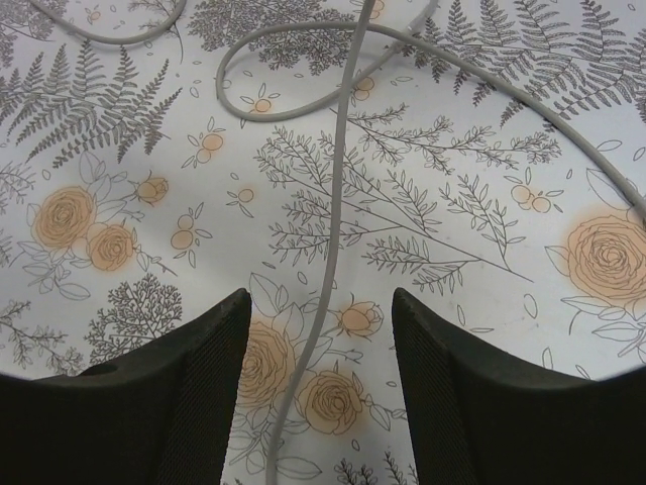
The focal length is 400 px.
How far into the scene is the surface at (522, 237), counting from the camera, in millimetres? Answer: 185
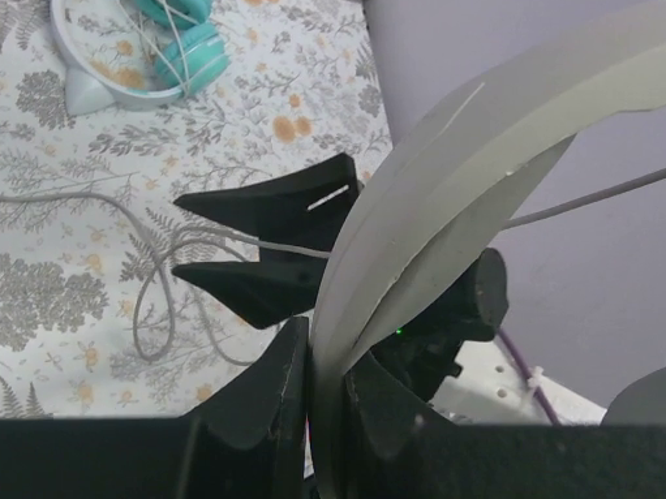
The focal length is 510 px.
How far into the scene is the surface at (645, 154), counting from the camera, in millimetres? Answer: 691
